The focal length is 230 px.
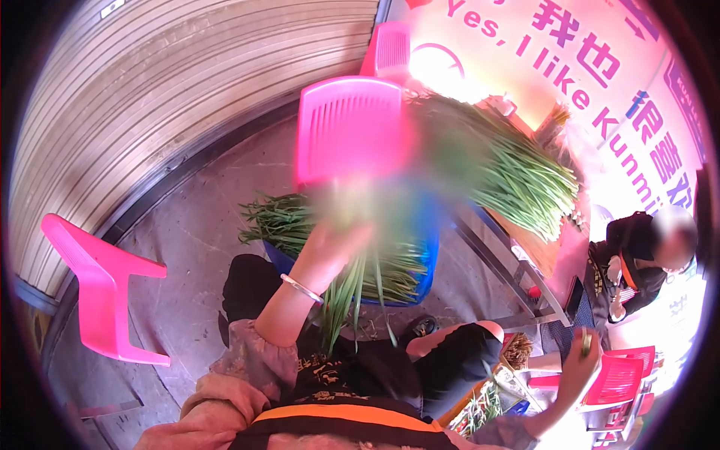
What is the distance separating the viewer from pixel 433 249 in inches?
23.63

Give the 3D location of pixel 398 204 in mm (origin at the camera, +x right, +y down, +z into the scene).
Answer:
(101, -48, 608)

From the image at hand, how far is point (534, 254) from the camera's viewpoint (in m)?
0.479

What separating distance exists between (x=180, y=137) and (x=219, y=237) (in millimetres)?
498

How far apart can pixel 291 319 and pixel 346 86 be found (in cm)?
48.9

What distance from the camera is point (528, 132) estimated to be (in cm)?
81.9

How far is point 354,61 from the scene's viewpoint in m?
1.143

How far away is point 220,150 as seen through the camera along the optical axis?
973 millimetres

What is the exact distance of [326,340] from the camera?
0.409 metres

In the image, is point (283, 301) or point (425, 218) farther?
point (425, 218)

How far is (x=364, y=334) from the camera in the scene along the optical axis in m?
0.796

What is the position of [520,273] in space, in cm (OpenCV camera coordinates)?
(55.3, 17.5, 64.1)

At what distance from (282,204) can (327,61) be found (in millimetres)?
996

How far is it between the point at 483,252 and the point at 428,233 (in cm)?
22.2

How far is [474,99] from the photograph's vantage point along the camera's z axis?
39.13 inches

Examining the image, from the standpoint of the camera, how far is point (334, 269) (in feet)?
0.871

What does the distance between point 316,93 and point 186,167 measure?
85.7 cm

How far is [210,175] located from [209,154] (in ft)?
0.359

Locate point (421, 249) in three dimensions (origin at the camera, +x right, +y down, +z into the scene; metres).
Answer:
(0.169, 0.074, 0.624)
